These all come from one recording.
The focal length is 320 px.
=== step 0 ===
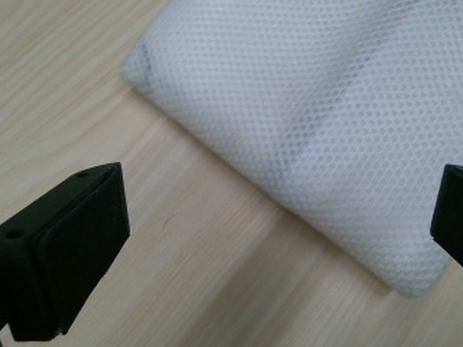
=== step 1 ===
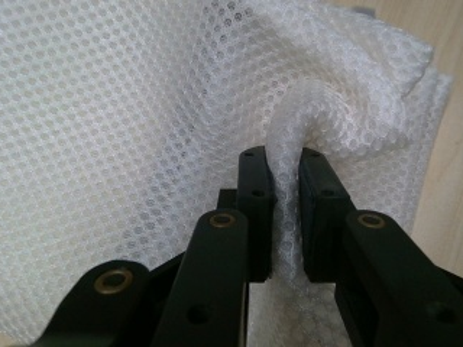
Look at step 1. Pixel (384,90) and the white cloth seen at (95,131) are 4.2 inches apart.
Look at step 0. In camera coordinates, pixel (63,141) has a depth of 7.4 inches.
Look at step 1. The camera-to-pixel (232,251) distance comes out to 2.5 inches.
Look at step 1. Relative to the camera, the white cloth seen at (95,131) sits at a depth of 5.0 inches.
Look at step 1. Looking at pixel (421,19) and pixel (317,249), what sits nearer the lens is pixel (317,249).
